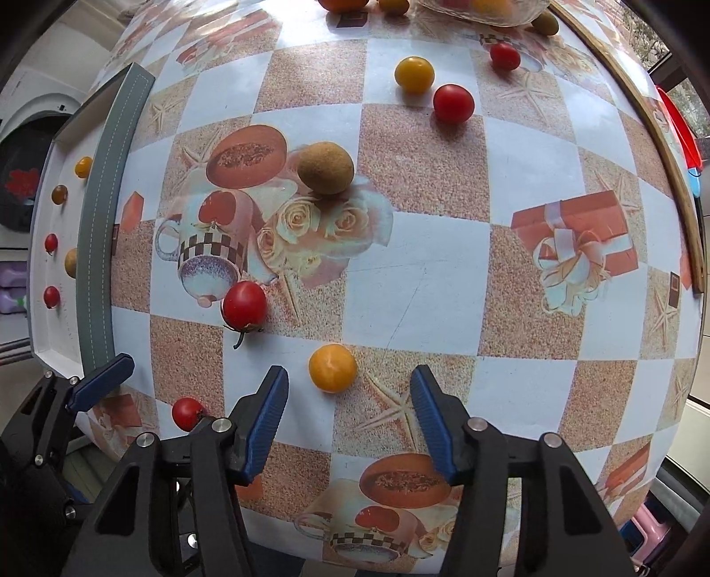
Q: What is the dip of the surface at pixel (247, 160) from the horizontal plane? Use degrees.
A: 0°
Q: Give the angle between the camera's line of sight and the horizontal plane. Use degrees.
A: 83°
